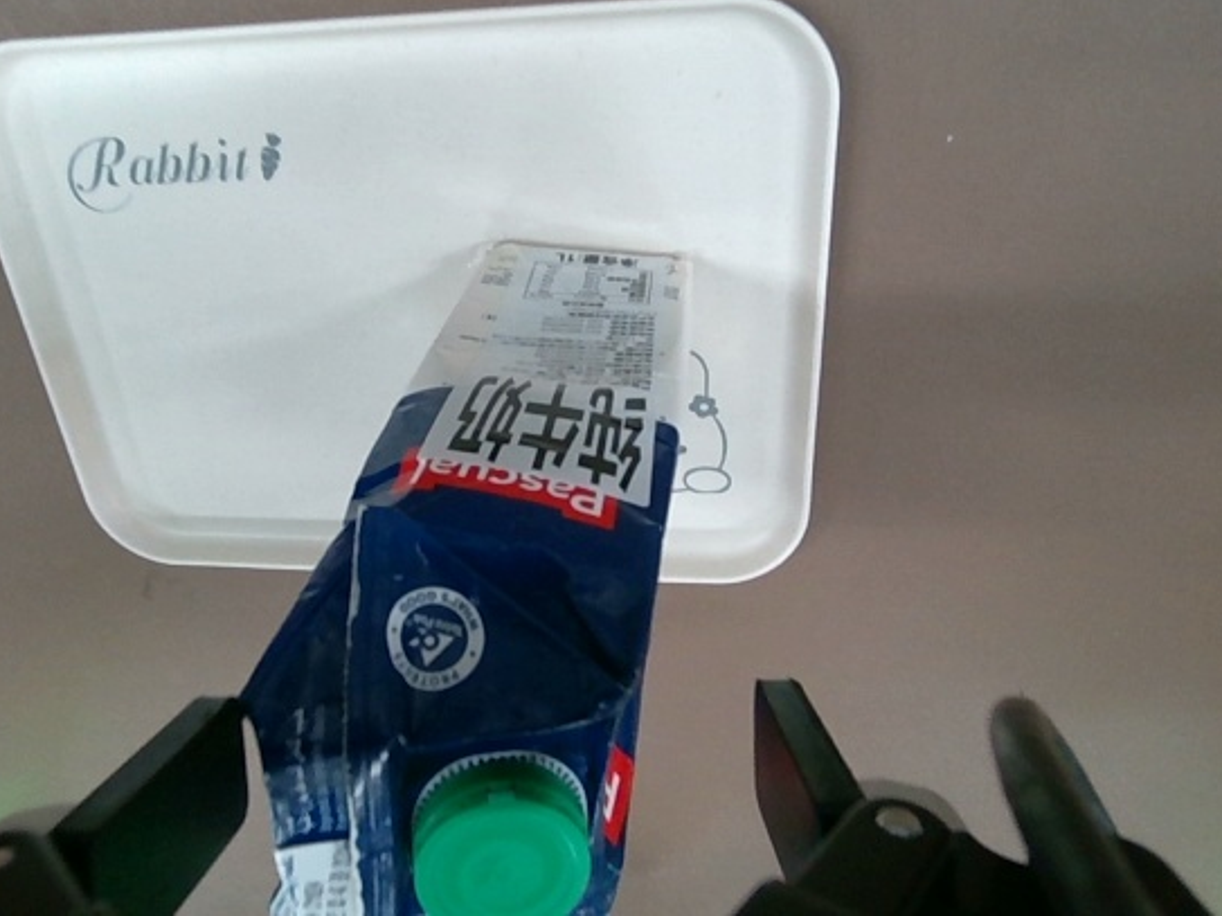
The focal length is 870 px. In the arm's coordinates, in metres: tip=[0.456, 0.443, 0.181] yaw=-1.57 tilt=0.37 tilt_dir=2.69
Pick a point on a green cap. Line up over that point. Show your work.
Green cap: pixel (487, 854)
Spot straight below the gripper: (602, 333)
Offset right in the image ≈ 0.008 m, ignoring height (the point only appears left of the landing spot because of the viewpoint)
Offset up in the image ≈ 0.014 m, ignoring height (the point only appears below the landing spot because of the viewpoint)
Image right, in the arm's axes = (cos(yaw), sin(yaw)) = (cos(-1.57), sin(-1.57)) = (0.001, -1.000)
Image up, in the arm's axes = (-sin(yaw), cos(yaw)) = (1.000, 0.001)
Move = offset right × image right + offset up × image up = 0.008 × (0.001, -1.000) + 0.014 × (1.000, 0.001) = (0.014, -0.008) m
New position = tip + move = (0.456, 0.443) + (0.014, -0.008) = (0.470, 0.435) m
Distance to move = √(0.014² + (-0.008)²) = 0.016 m
Lined up to begin with (within 0.02 m)? 0.016 < 0.02, so yes
